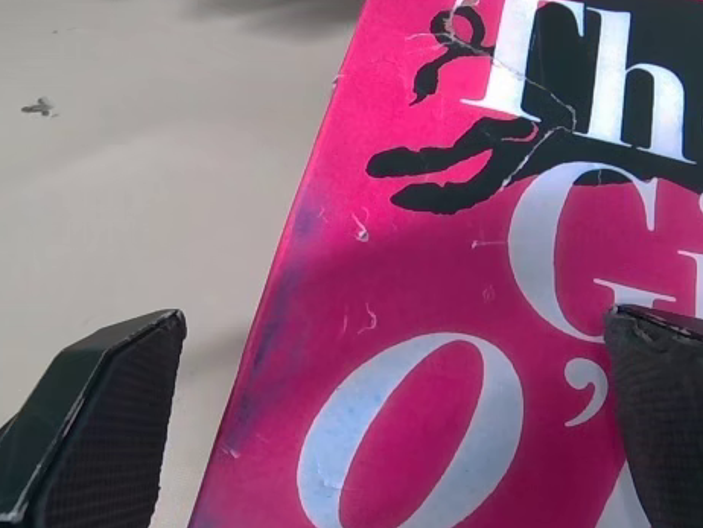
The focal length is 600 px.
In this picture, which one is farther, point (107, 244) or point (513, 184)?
point (107, 244)

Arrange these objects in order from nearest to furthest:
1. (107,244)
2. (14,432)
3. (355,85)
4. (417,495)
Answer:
(14,432) → (417,495) → (355,85) → (107,244)

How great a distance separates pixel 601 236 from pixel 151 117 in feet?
0.459

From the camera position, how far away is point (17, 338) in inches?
5.98

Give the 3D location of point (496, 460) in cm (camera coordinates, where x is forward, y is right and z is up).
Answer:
(9.7, 2.4, -3.2)

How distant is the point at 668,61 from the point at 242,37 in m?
0.136

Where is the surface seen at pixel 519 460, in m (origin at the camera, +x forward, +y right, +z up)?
(0.097, 0.027, -0.032)

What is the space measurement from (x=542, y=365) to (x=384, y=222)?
1.46 inches

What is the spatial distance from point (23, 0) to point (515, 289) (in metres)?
0.200

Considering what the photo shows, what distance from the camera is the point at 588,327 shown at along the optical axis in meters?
0.104

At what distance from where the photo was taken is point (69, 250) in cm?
16.4

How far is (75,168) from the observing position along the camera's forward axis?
0.580 ft

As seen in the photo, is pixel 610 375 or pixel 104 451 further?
pixel 610 375

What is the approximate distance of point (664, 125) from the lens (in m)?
0.118

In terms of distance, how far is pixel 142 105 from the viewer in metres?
0.189

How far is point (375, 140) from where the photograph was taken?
0.116 m

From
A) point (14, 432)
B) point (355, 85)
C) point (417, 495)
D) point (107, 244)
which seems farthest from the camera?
point (107, 244)

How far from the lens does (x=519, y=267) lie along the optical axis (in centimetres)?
10.7

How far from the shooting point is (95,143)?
182 millimetres

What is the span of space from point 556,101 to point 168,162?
0.374 ft

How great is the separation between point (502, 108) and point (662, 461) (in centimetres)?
6.9

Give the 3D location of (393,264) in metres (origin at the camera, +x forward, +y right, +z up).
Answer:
(0.107, 0.008, 0.000)
